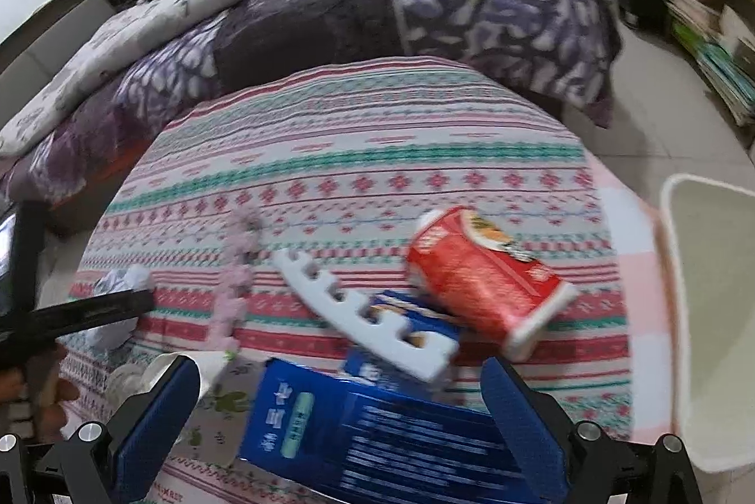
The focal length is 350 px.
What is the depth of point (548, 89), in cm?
32.6
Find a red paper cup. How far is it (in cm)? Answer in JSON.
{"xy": [483, 279], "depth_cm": 15.8}
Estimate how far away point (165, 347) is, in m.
0.27
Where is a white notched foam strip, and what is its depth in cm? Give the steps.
Location: (364, 324)
Opposite edges: (344, 336), (368, 296)
Apparent span = sqrt((368 - 344)^2 + (336 - 296)^2) = 47 px
Real span ≈ 2.6 cm
Distance = focal length * real span / apparent span = 350 * 2.6 / 47 = 19.4 cm
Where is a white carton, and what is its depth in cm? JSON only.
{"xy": [208, 385], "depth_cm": 15.1}
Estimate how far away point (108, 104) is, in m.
0.52
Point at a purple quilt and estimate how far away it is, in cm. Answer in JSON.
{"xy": [343, 9], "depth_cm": 34.6}
